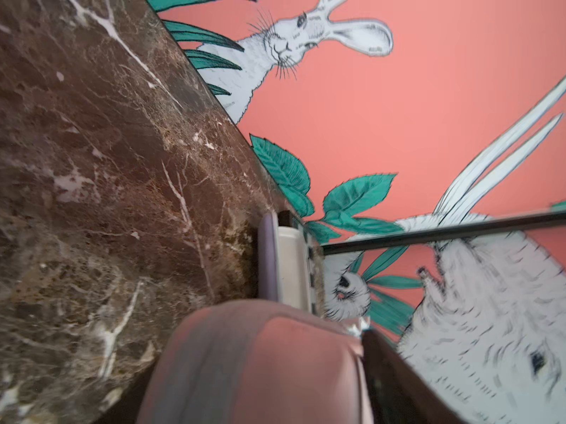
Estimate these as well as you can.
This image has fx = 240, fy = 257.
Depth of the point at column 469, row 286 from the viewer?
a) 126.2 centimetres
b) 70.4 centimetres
b) 70.4 centimetres

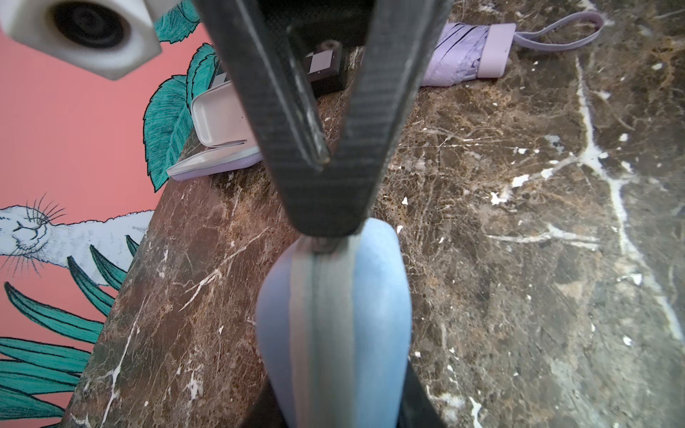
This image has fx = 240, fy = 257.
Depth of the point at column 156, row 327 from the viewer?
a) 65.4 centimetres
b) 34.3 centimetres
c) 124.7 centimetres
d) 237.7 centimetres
b) 34.3 centimetres

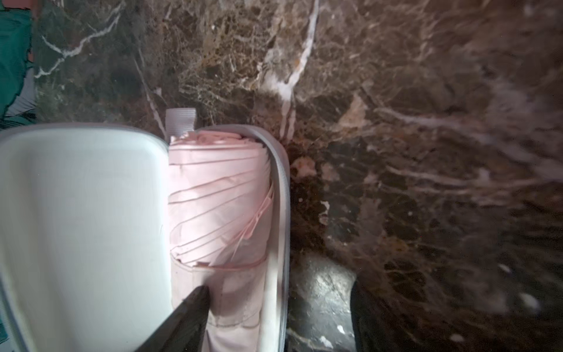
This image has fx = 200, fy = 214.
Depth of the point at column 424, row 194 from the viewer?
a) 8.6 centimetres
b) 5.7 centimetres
a) 8.6 centimetres

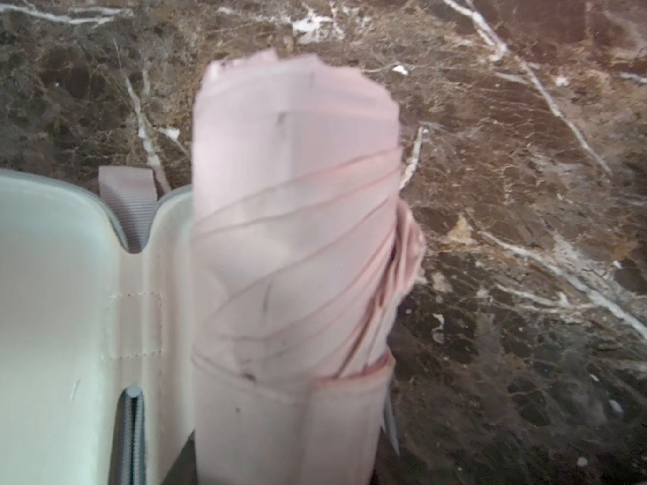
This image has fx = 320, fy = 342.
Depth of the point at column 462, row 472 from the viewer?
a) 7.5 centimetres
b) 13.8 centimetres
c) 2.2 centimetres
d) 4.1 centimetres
b) 13.8 centimetres

